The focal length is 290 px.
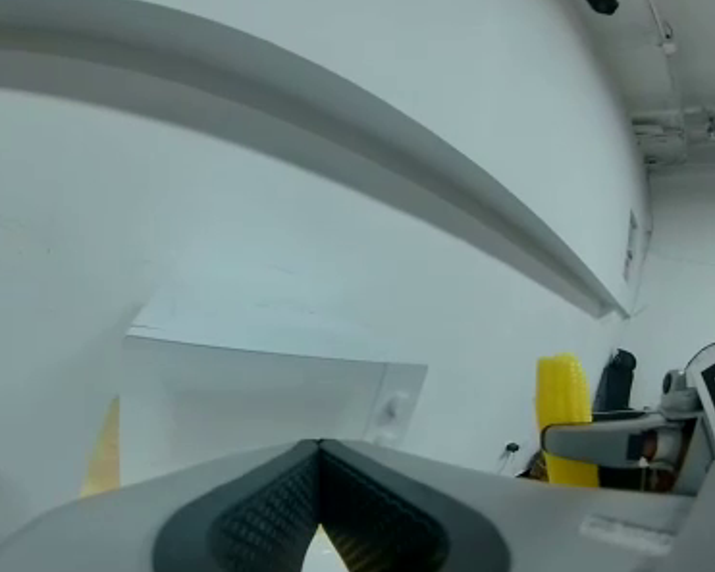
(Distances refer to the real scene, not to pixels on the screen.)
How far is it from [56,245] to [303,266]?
1.829 ft

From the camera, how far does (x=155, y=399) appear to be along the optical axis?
0.266 m

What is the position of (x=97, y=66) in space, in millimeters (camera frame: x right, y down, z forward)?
(-526, -490, 388)

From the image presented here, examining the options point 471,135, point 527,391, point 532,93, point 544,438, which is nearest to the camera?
point 544,438

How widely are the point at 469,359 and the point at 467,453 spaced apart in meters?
0.560

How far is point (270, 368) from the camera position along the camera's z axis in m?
0.340

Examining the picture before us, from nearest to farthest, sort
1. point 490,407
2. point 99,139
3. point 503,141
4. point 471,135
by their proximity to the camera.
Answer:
point 99,139 → point 471,135 → point 503,141 → point 490,407

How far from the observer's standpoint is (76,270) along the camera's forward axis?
42.8 cm

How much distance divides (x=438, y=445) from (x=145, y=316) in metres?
1.217

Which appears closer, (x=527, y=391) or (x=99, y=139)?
(x=99, y=139)

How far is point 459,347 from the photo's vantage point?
3.571 feet

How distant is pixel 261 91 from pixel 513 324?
1.334m

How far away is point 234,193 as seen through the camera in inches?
23.37

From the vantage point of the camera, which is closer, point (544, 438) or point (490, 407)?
point (544, 438)

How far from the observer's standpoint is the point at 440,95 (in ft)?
2.268

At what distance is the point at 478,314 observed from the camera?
112.5cm

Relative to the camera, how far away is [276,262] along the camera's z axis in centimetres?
66.5

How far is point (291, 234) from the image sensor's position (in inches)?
26.73

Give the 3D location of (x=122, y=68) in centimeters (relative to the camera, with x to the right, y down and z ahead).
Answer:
(-47.8, -48.5, 41.9)

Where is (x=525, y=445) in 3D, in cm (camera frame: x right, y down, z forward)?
(117.7, 106.0, 173.6)

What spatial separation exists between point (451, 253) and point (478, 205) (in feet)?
0.766

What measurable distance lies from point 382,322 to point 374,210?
0.322 meters

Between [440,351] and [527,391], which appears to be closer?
[440,351]
